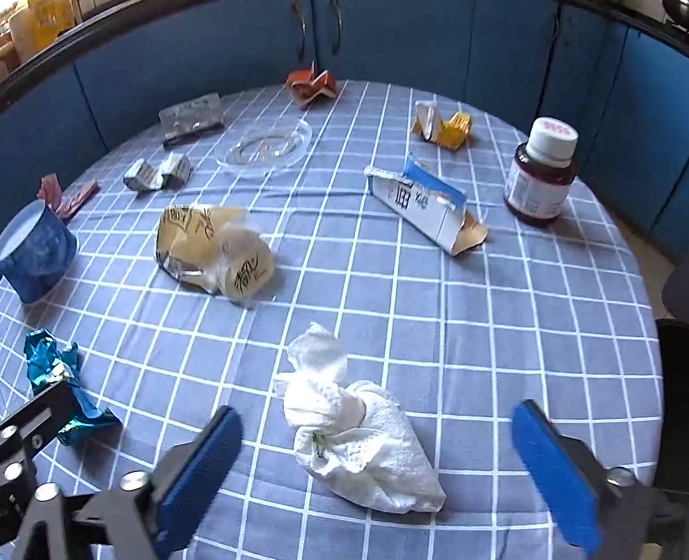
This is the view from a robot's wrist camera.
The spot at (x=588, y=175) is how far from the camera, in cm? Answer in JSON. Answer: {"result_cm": 114.9}
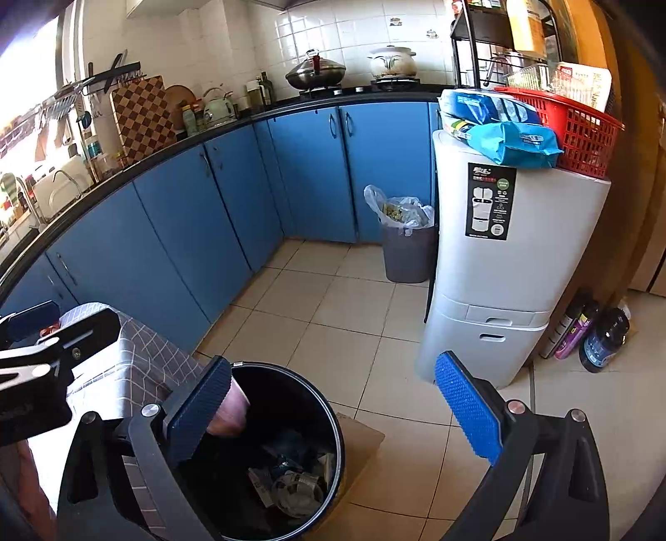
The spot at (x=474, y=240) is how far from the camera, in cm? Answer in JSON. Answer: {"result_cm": 39.9}
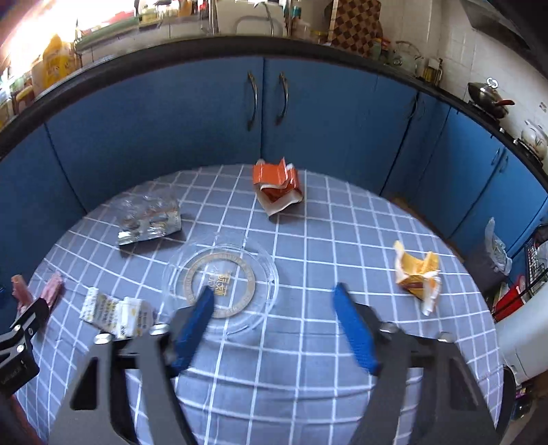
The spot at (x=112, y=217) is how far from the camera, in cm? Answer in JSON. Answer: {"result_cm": 19.3}
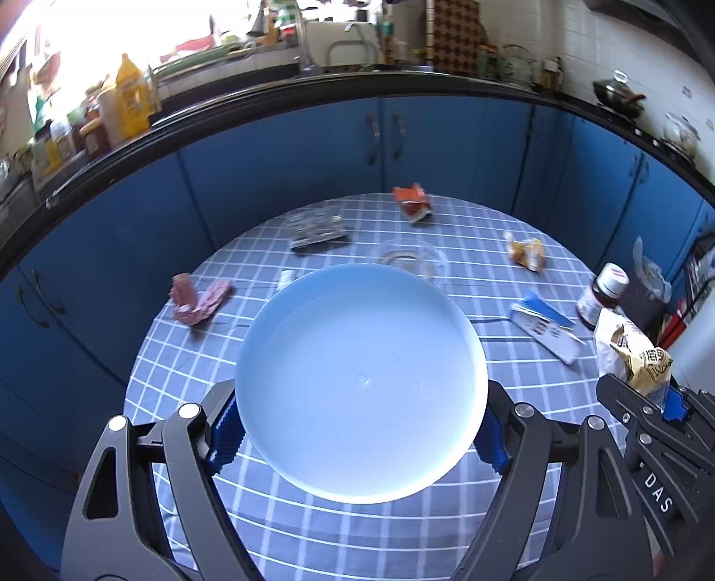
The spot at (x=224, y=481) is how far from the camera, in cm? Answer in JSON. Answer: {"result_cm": 15.3}
